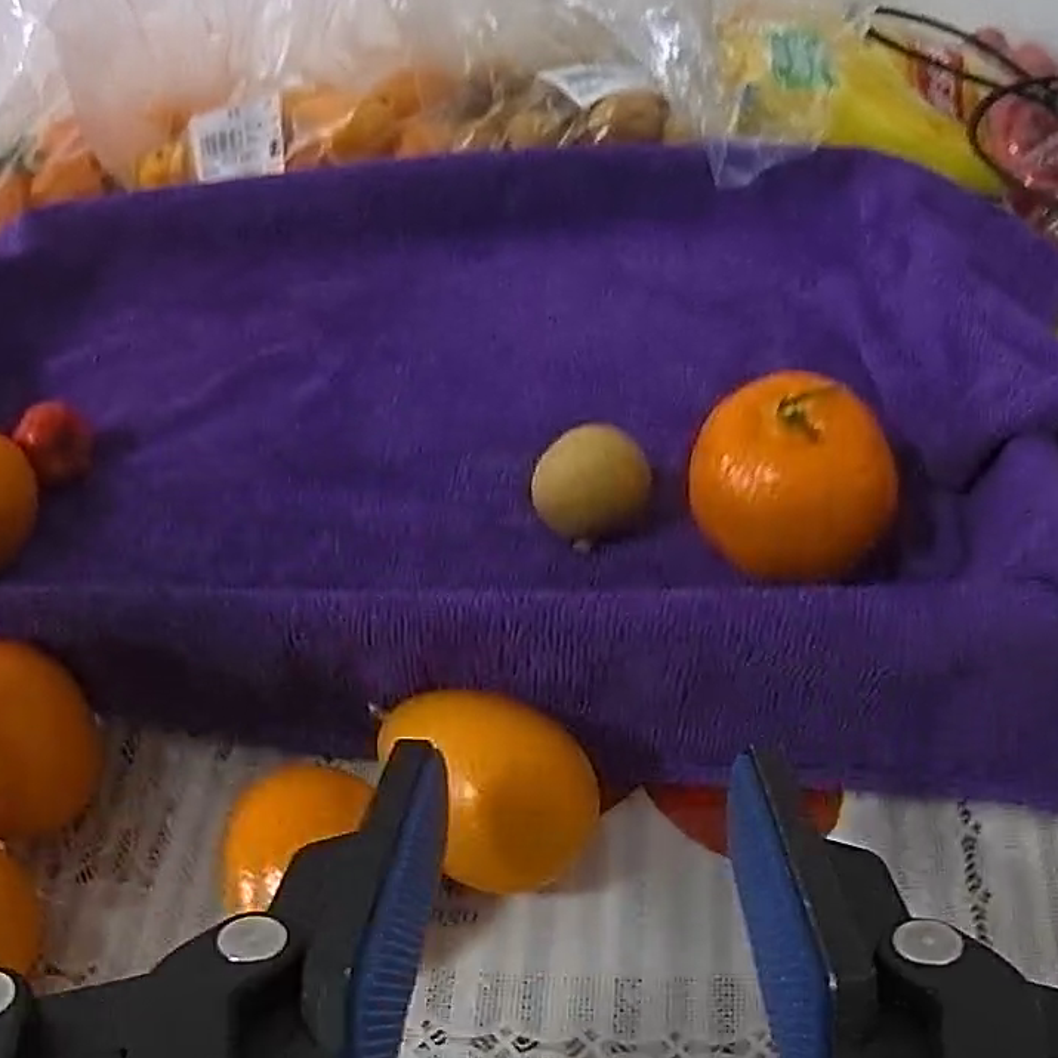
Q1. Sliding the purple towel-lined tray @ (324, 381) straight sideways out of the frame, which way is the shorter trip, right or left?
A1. left

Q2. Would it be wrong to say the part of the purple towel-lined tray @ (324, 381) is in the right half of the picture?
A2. yes

